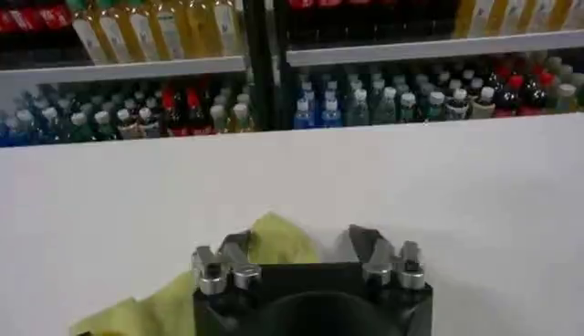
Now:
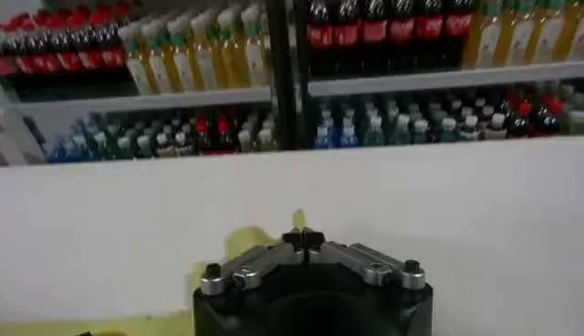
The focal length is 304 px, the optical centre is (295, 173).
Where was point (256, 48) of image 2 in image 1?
[227, 9]
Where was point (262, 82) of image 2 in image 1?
[235, 50]
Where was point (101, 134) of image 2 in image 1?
[51, 110]
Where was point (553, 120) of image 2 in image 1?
[542, 95]
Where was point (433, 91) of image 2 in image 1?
[420, 62]
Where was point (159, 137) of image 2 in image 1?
[120, 113]
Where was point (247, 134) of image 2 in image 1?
[220, 109]
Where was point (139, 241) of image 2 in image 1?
[70, 255]
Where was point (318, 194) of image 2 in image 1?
[303, 185]
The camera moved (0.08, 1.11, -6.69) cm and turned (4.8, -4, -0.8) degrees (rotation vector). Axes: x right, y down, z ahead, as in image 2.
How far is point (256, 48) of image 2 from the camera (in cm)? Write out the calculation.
Match in image 1: (227, 9)
Lens distortion: small
With the camera's turn undone = (227, 9) rotated by (-4.8, 4, 0.8) degrees = (253, 42)
Parallax in y = 42 - 48 = -6 px, too small to triangulate
Depth by eye ≈ 83.0 cm
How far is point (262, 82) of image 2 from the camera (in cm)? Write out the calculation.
Match in image 1: (235, 50)
Lens distortion: small
With the camera's turn undone = (235, 50) rotated by (-4.8, 4, 0.8) degrees = (260, 79)
Parallax in y = 79 - 82 = -3 px, too small to triangulate
Depth by eye ≈ 86.7 cm
